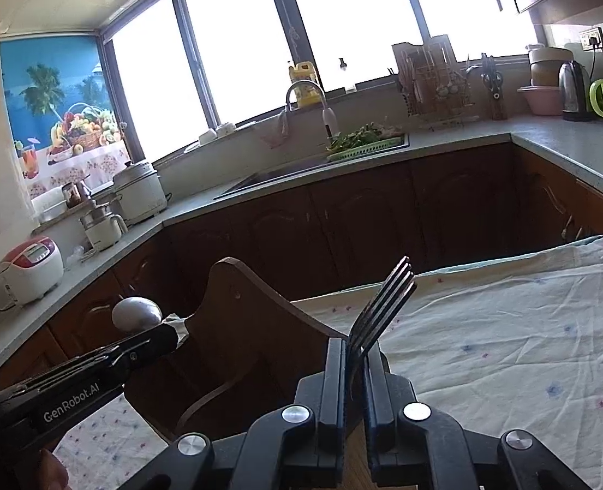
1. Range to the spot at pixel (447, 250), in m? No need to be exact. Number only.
1.12
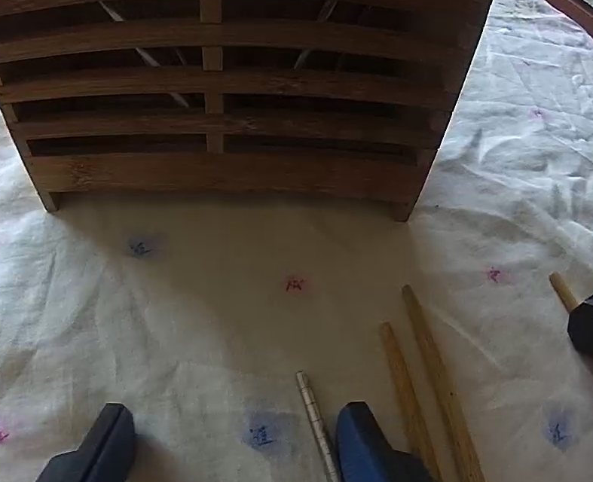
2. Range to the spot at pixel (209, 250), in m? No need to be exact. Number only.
0.15
